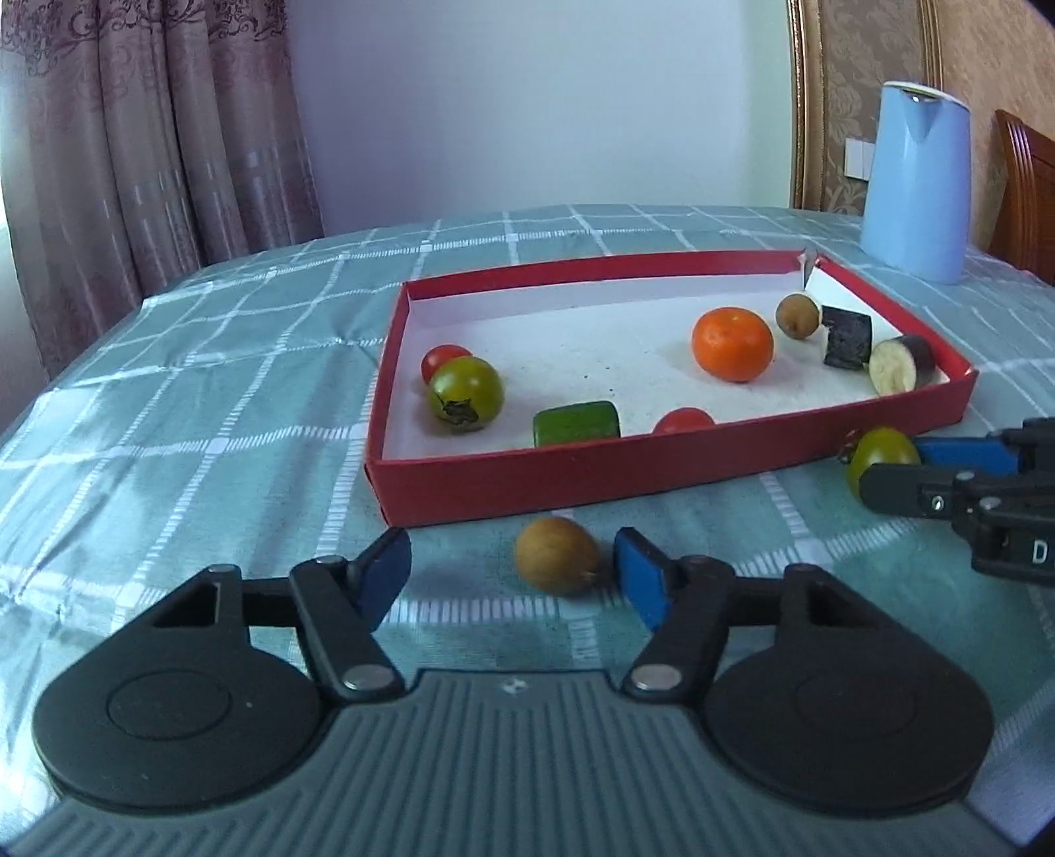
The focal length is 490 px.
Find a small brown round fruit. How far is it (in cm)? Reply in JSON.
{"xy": [558, 558], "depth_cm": 14.2}
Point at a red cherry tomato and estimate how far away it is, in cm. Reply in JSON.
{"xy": [683, 414], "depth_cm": 18.7}
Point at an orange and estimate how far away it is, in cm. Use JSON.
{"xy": [730, 337], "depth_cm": 23.1}
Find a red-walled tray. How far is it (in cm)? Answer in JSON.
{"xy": [544, 322], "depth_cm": 31.4}
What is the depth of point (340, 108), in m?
1.05
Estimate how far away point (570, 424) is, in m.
0.17
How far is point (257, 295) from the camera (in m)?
0.44
